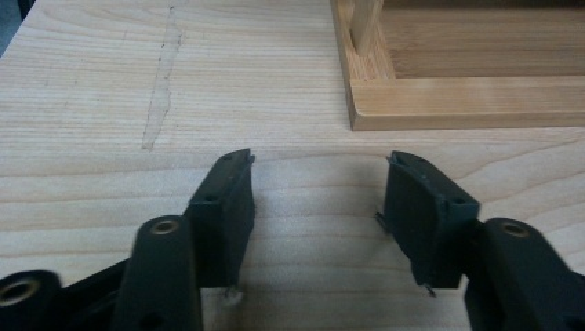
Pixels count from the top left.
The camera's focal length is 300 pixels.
<question>Work out how far the point at x=454, y=305 is from the camera's viewpoint. In m, please. Just the number.</question>
<answer>0.092</answer>
<question>How far apart, point to point, are the point at x=567, y=119 and the point at x=516, y=264 in m? Just the number.</question>
<answer>0.107</answer>
<question>The point at x=540, y=166 and the point at x=516, y=264: which is further from the camera?</question>
<answer>point at x=540, y=166</answer>
<question>How far is it from the point at x=454, y=305 over to the point at x=366, y=254 in m? Just the number.</question>
<answer>0.030</answer>
<question>So how far is the point at x=540, y=166 from the point at x=2, y=108 in m? Just the number.</question>
<answer>0.226</answer>
<question>In this picture, how far from the camera is the point at x=2, y=108 in m? Just the number.</question>
<answer>0.129</answer>
